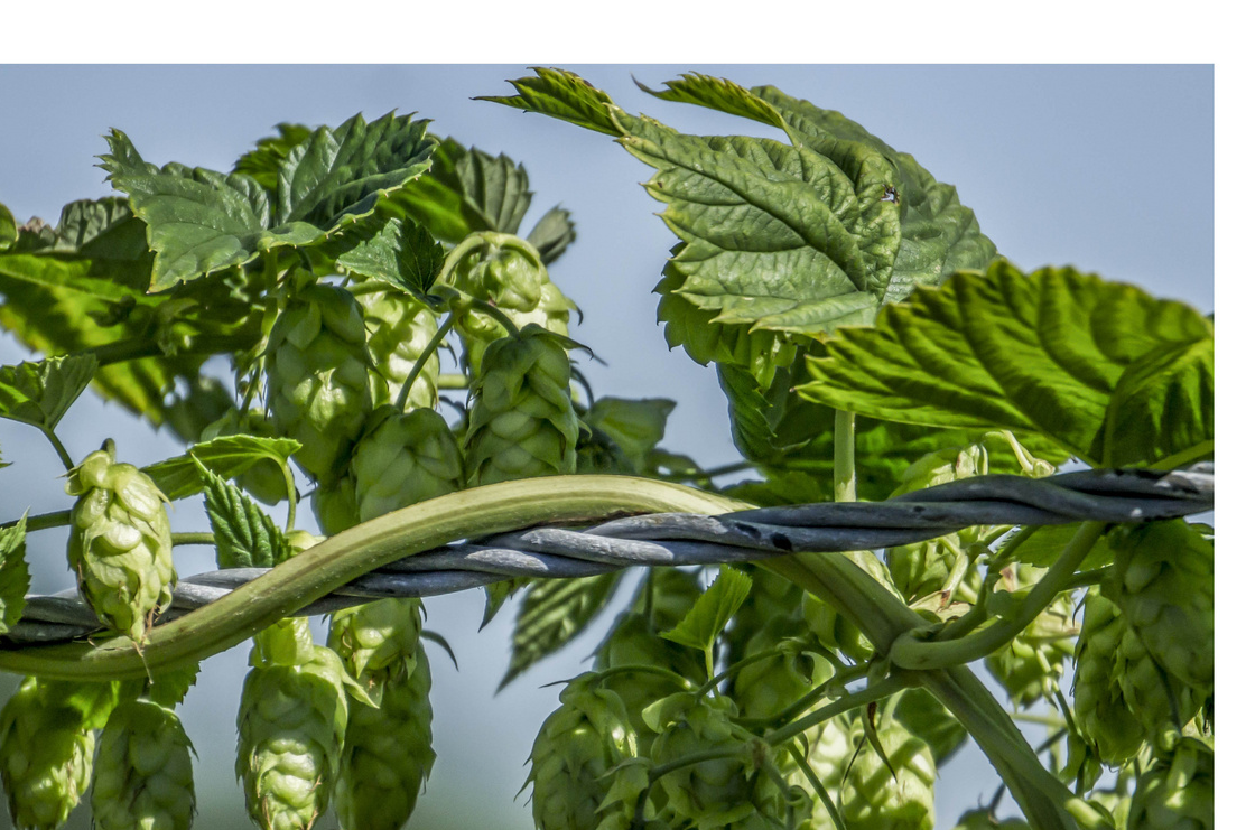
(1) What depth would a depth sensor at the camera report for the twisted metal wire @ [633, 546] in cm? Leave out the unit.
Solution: 32.6
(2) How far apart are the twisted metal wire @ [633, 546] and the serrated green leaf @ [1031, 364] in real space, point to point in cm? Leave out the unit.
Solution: 6.7
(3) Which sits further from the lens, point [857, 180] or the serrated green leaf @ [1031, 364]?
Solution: point [857, 180]
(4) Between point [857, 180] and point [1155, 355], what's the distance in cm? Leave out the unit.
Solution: 9.1
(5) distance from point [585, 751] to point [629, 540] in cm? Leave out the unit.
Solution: 4.7
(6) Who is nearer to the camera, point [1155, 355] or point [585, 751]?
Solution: point [1155, 355]
